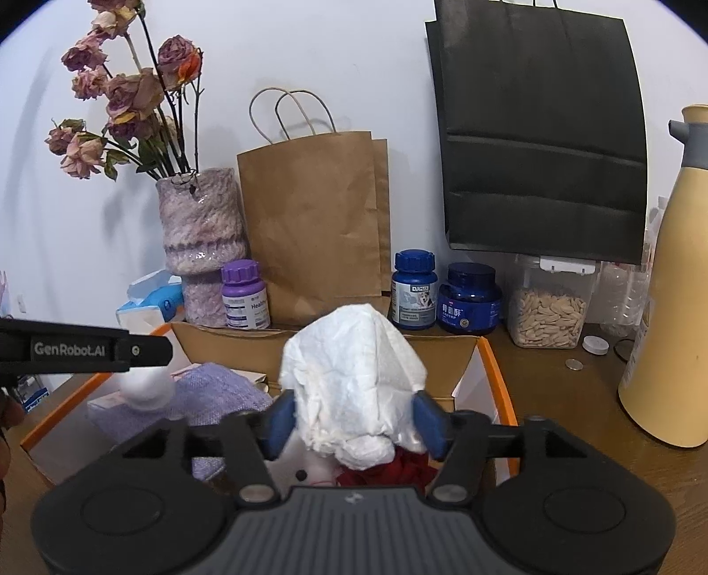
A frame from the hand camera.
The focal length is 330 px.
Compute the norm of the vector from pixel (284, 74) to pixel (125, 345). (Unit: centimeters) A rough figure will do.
48
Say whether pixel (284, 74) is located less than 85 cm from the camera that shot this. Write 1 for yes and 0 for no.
1
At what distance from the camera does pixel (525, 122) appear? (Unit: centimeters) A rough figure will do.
27
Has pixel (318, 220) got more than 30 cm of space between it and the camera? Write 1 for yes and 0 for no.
1
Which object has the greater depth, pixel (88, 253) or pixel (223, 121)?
pixel (88, 253)
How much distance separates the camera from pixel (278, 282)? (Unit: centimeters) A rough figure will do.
47
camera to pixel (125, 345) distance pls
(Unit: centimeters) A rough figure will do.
12
